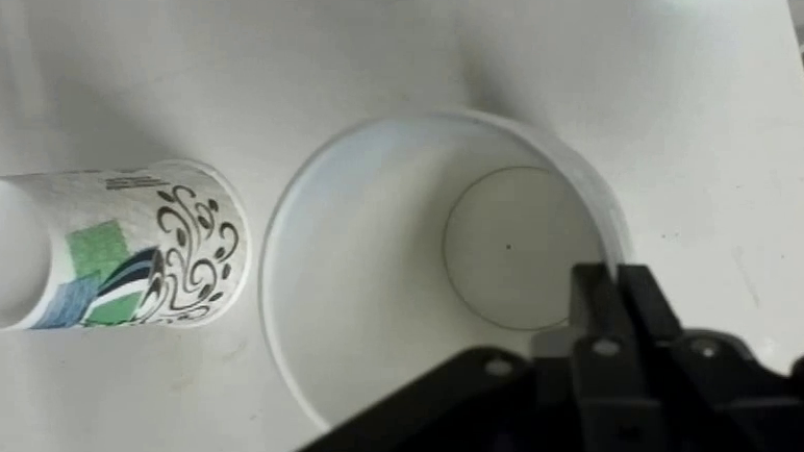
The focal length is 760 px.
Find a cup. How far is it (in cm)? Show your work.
Position in the image: (101, 246)
Endpoints: (89, 171), (92, 325)
Span in the image = sqrt((92 - 89)^2 + (325 - 171)^2) = 154 px
True span ≈ 6.5 cm
Distance = focal length * true span / span in the image = 760 * 6.5 / 154 = 32.1 cm
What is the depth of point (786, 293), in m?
0.33
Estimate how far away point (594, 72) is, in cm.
34.3
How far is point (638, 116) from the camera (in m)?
0.34
